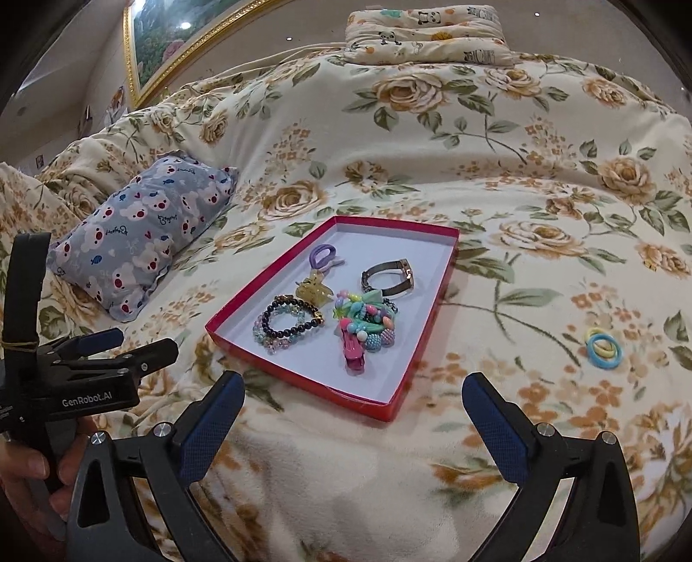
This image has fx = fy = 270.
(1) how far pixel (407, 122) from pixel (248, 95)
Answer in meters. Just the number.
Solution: 0.49
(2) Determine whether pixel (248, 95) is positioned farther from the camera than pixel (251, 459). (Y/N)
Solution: Y.
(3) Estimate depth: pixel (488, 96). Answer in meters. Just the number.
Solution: 0.42
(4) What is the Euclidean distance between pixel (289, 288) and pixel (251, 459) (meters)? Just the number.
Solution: 0.23
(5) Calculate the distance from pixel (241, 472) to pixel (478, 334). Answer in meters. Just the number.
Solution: 0.23
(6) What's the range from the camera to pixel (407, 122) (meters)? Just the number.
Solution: 0.50
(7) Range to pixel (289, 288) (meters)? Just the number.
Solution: 0.34
